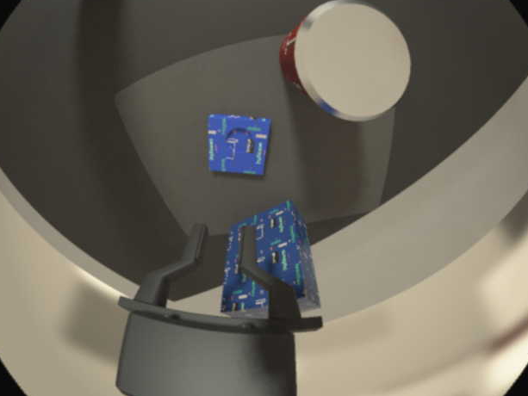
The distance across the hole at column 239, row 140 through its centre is 3.1 centimeters.
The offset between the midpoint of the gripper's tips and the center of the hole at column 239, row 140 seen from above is 0.7 centimeters.
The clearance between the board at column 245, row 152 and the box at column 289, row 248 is 6.2 centimeters.
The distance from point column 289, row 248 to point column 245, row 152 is 12.3 centimeters.
